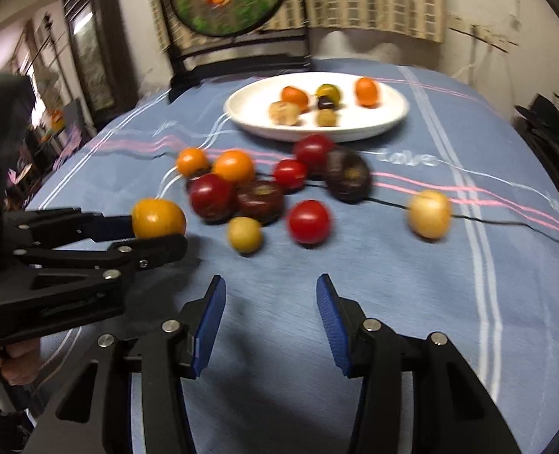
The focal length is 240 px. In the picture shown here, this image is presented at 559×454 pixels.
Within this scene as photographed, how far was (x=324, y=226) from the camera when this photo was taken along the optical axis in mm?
159

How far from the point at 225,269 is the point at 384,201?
0.14m

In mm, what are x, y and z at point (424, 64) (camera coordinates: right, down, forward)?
(675, -739, 731)

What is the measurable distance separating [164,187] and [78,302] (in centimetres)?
19.4

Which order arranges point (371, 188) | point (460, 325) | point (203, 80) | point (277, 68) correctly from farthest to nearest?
point (203, 80)
point (277, 68)
point (371, 188)
point (460, 325)

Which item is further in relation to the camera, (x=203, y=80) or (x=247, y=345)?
(x=203, y=80)

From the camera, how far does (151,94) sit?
3.970 ft

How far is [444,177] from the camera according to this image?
18.8 centimetres

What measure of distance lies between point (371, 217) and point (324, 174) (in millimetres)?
53

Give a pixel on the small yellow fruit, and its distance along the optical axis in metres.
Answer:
[245, 235], 0.161 metres

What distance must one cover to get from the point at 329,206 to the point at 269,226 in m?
0.05

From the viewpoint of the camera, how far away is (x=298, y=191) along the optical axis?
0.21 m

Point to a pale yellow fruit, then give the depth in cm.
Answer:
(428, 213), 14.3 cm

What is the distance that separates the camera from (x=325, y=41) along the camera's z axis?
2.729ft

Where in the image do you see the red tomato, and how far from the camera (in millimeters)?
(309, 222), 159 millimeters

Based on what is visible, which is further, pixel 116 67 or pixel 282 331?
pixel 116 67

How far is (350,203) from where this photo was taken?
19.3 cm

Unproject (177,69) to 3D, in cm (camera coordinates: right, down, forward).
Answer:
(-26.6, -41.3, 47.2)

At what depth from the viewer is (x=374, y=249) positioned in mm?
161

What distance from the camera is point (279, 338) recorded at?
0.13 m
